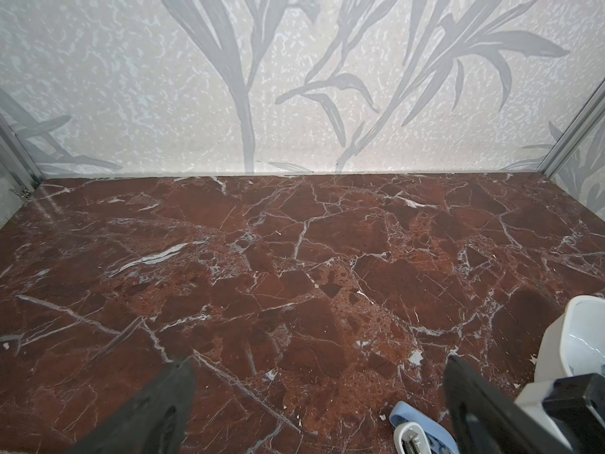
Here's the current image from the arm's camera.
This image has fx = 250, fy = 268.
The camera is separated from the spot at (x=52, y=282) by 34.4 cm.
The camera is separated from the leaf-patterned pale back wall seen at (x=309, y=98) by 49.0 cm.
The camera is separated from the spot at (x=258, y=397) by 26.8 cm.
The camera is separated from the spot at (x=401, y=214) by 48.2 cm.
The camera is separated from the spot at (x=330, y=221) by 45.5 cm.
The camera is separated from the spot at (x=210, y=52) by 42.4 cm.
